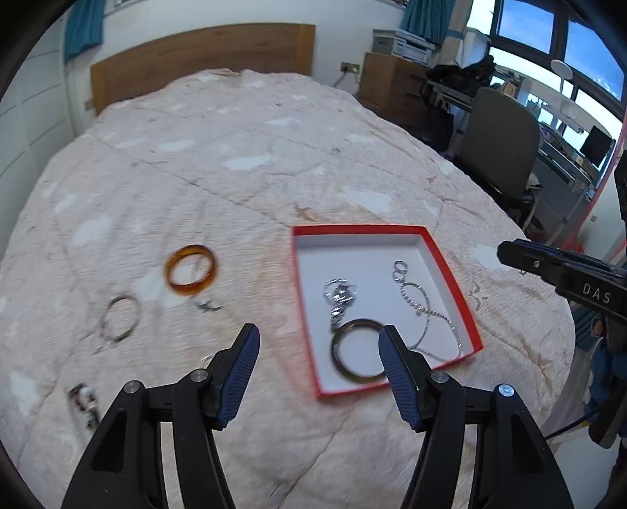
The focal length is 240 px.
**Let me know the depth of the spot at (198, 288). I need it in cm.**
26.8 cm.

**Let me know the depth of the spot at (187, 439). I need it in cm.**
4.4 cm.

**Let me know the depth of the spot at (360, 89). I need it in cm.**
153.9 cm.

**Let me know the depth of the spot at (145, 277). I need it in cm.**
26.5 cm.

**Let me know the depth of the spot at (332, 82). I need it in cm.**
147.6 cm.

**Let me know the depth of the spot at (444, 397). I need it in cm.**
6.1 cm.

